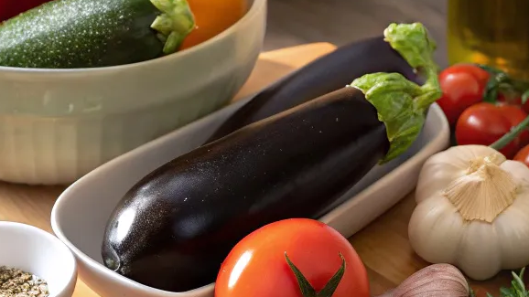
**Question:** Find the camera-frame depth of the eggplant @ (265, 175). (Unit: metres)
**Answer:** around 0.934 m

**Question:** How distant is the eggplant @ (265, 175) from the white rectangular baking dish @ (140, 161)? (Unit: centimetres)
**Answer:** around 8.9 cm

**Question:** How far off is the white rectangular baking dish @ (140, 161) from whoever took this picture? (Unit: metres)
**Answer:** around 0.994 m

